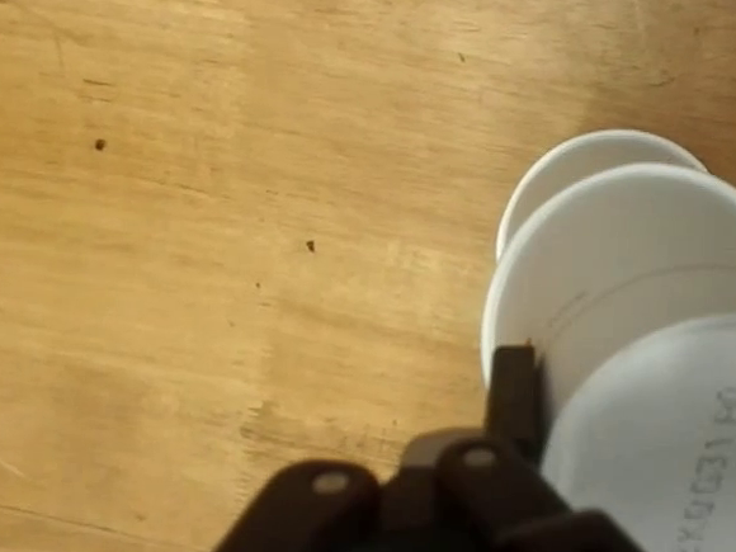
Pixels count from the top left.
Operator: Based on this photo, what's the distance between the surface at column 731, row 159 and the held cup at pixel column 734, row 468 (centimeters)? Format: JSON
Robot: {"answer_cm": 22.0}
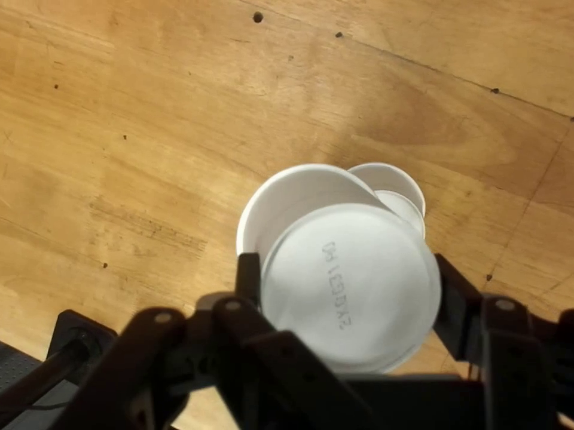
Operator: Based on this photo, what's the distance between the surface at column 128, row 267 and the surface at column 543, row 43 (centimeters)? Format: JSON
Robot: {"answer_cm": 44.5}
